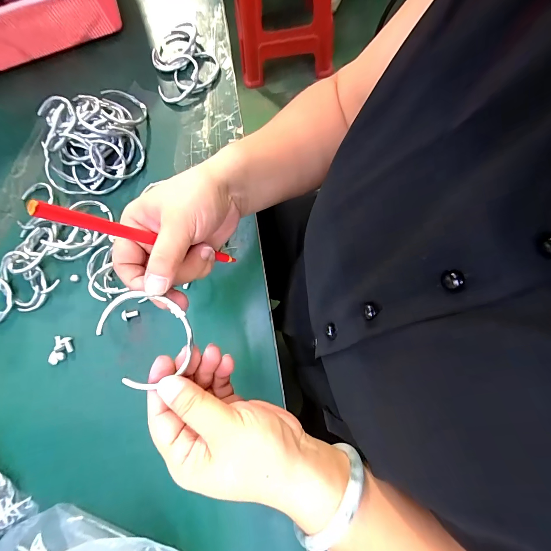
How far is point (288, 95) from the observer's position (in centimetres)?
140.5

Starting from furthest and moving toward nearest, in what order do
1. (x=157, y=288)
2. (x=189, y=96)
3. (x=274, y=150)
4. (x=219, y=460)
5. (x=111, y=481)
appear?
(x=189, y=96)
(x=111, y=481)
(x=274, y=150)
(x=157, y=288)
(x=219, y=460)

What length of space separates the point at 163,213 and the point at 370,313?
154 millimetres

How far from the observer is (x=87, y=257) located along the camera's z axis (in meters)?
0.362

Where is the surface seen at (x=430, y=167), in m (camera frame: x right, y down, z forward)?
(0.087, -0.061, 0.168)

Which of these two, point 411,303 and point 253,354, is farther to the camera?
point 253,354

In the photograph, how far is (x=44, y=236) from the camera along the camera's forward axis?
0.362 metres

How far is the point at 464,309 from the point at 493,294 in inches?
0.55

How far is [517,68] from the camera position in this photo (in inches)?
5.68

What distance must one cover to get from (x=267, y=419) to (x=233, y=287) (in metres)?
0.281

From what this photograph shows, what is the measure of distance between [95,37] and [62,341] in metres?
0.437

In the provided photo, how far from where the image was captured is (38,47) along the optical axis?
42.1 centimetres

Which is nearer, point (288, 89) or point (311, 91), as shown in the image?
point (311, 91)

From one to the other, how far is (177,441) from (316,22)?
57.36 inches

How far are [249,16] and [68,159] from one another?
127.1 cm

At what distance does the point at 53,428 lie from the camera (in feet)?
1.063

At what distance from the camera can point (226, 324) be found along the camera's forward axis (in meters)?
0.443

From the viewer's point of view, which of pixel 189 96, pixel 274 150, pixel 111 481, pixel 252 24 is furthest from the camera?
pixel 252 24

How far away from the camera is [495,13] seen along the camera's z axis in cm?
15.1

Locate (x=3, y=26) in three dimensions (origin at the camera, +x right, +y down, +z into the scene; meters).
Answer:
(-0.351, -0.321, 0.382)

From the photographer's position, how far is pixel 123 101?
0.405m

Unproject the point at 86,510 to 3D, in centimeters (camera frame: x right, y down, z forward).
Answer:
(-19.3, 24.0, 29.1)

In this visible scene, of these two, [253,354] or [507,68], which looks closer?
[507,68]
